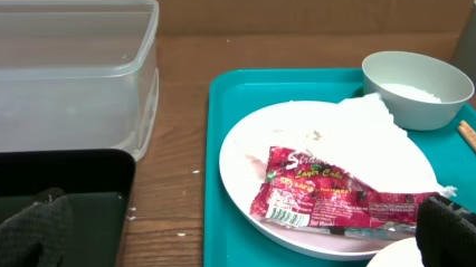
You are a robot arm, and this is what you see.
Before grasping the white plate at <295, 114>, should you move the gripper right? Yes
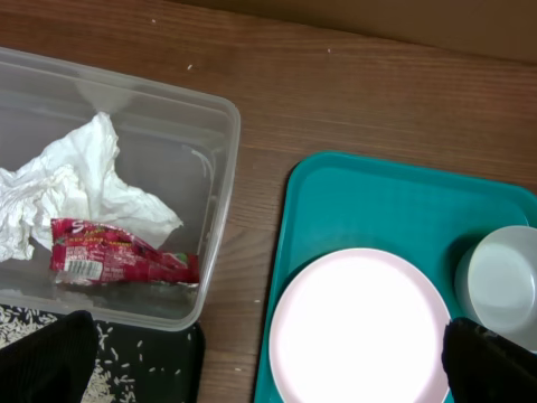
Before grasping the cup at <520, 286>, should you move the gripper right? Yes
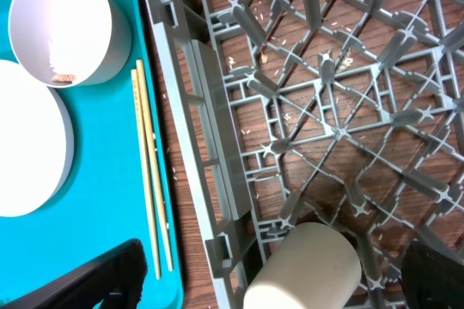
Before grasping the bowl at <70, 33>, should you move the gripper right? No
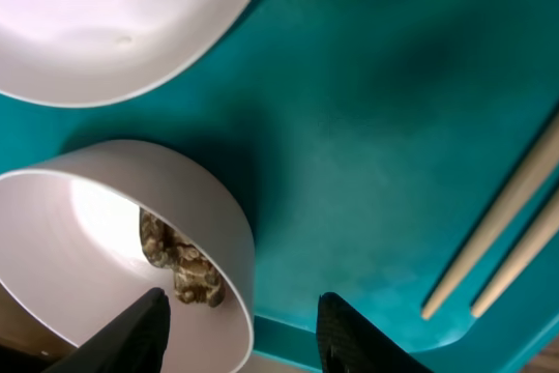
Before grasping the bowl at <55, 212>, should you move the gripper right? No
